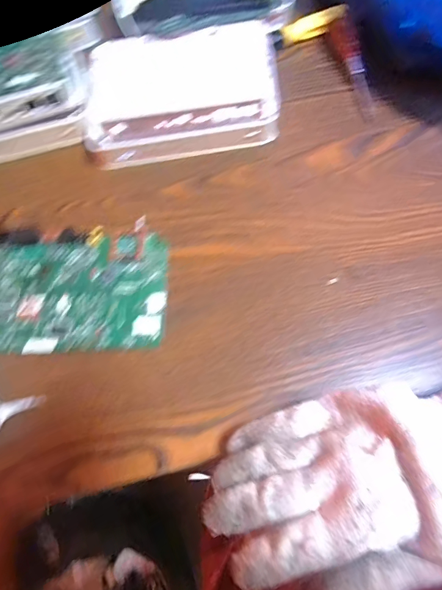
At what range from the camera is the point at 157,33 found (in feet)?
1.31

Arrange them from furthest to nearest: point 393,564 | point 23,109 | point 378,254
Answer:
point 23,109 → point 378,254 → point 393,564

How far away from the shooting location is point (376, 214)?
0.35 metres

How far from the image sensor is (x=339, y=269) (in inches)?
12.83

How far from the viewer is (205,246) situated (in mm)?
335

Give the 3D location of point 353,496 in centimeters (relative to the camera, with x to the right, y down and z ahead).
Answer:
(6.6, 10.0, 19.0)

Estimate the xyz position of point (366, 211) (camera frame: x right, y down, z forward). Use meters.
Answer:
(0.133, -0.076, 0.351)

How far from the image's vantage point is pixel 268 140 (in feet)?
1.25

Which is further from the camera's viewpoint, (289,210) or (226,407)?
(289,210)

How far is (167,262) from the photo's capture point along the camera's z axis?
33.1cm

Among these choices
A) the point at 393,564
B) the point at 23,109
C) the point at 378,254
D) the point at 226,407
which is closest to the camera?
the point at 393,564

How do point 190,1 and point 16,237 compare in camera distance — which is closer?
point 16,237

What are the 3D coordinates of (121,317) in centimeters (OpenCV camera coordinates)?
(-8.2, 1.8, 31.5)

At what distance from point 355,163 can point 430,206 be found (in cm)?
7.9

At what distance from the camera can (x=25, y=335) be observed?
0.31 meters

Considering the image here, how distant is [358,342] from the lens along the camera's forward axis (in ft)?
0.99

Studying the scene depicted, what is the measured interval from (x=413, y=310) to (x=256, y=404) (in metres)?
0.15

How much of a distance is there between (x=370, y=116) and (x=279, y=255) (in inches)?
7.45

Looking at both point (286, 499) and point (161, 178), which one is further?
point (161, 178)

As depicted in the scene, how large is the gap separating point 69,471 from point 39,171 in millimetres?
277

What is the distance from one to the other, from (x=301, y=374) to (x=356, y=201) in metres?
0.17

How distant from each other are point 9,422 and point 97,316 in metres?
0.10

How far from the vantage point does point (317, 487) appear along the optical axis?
0.674ft
